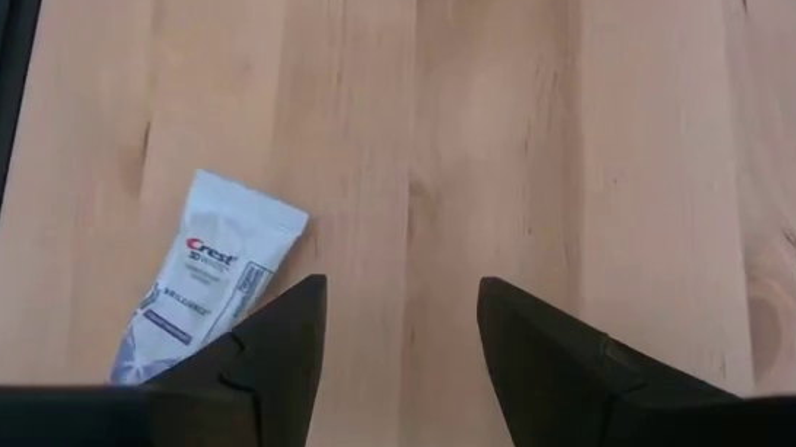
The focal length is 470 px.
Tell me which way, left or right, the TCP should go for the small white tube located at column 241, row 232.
left

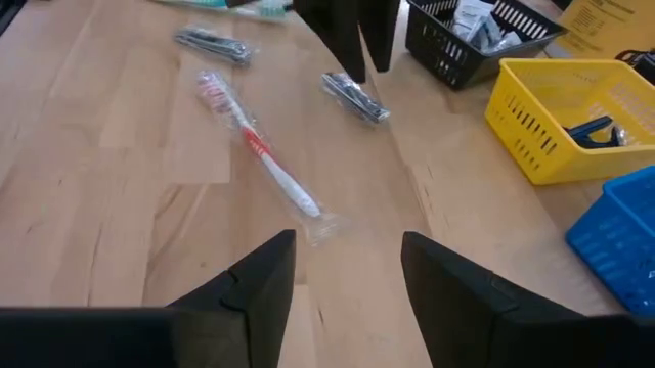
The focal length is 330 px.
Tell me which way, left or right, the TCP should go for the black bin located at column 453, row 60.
right

